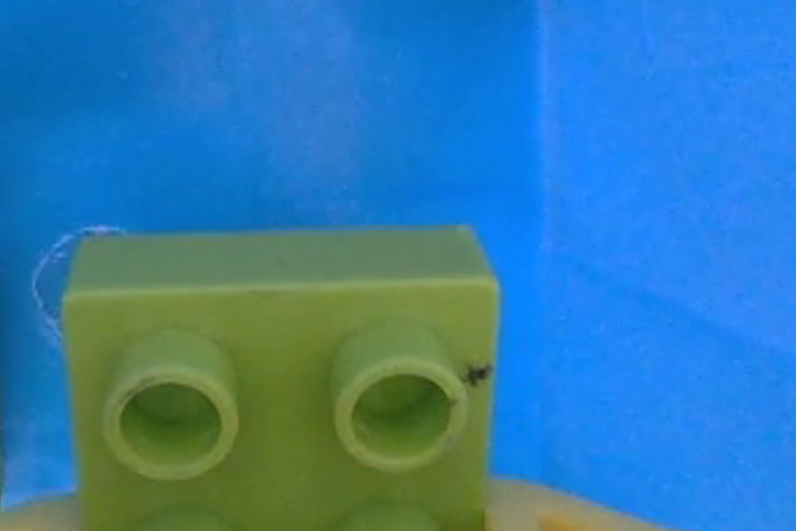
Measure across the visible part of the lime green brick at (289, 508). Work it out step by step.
Actual size ~ 3.0 cm
Endpoints: (81, 513), (482, 504)
Apparent size = sqrt((482 - 81)**2 + (513 - 504)**2) = 401 px
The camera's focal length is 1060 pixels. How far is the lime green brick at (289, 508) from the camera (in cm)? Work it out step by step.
Distance from the camera = focal length * actual size / apparent size = 1060 * 3.0 / 401 = 7.9 cm
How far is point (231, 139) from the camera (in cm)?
13.9
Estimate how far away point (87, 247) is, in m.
0.082
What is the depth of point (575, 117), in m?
0.135
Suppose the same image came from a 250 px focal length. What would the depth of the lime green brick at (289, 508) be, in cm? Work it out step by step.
Distance from the camera = focal length * actual size / apparent size = 250 * 3.0 / 401 = 1.9 cm
